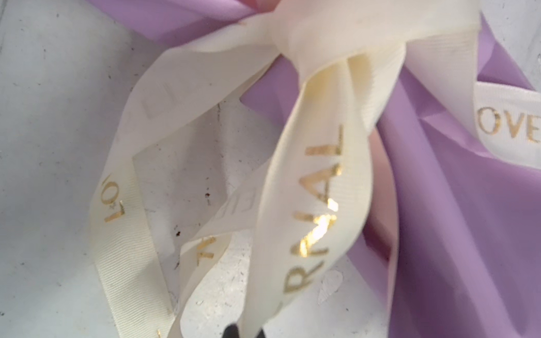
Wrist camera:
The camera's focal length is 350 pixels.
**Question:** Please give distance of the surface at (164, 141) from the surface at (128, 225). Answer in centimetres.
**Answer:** Around 3.8 centimetres.

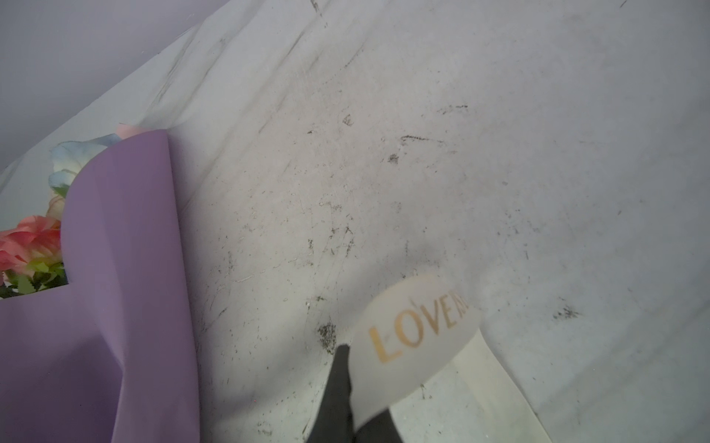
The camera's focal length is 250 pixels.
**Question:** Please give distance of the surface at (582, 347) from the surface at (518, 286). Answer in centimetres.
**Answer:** Around 4.2 centimetres.

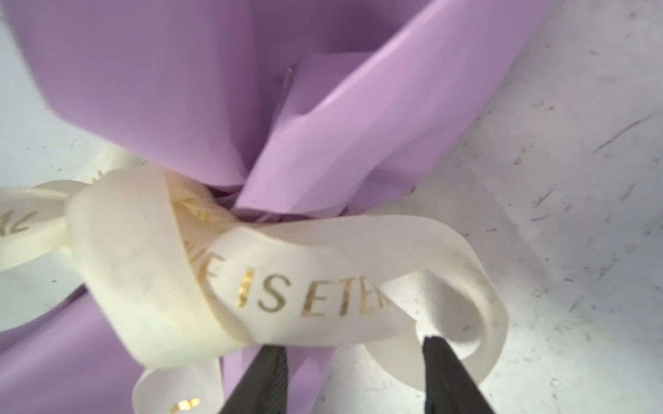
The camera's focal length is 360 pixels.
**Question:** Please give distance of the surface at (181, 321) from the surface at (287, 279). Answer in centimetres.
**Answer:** Around 2.6 centimetres.

